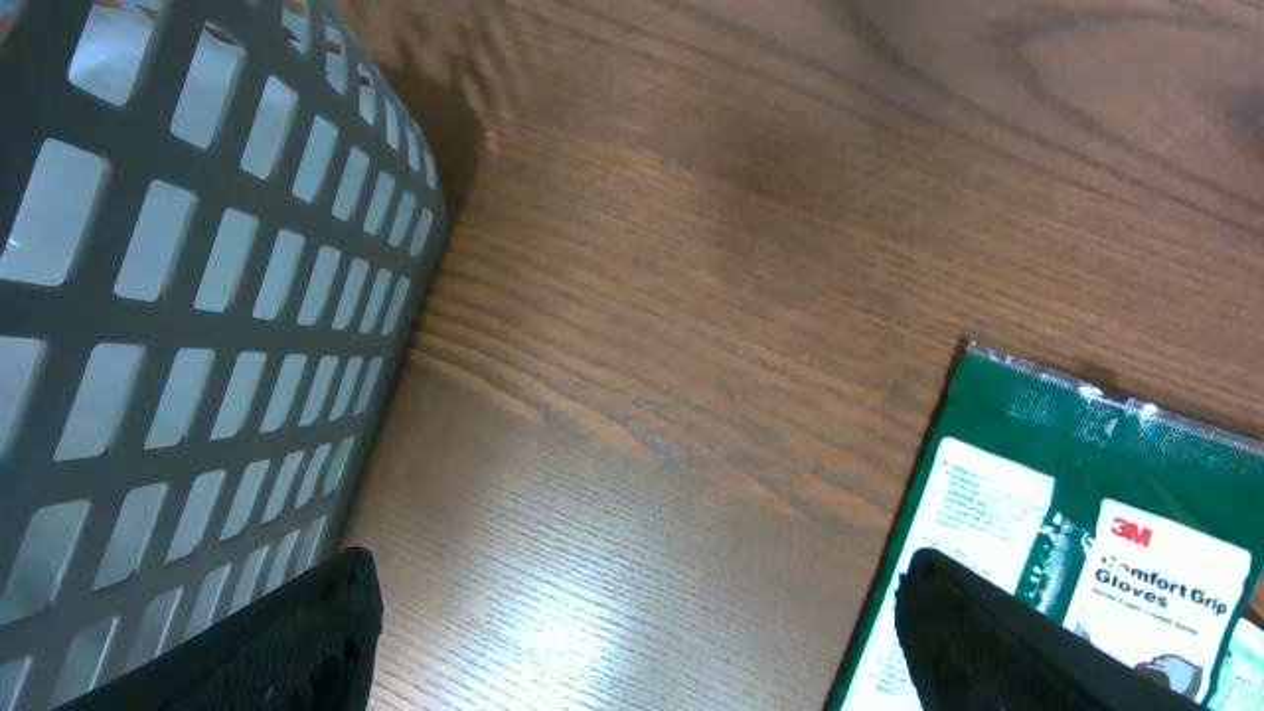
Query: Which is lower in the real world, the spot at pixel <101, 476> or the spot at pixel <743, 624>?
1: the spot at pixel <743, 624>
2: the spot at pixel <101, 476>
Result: 1
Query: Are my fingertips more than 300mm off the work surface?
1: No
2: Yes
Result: 1
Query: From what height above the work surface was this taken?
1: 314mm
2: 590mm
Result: 1
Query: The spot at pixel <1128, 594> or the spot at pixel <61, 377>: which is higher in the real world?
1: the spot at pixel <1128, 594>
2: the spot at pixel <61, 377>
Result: 2
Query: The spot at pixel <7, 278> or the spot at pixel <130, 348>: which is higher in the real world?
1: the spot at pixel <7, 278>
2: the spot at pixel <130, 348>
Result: 1
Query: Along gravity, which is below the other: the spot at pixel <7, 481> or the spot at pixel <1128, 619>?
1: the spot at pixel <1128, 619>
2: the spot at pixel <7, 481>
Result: 1
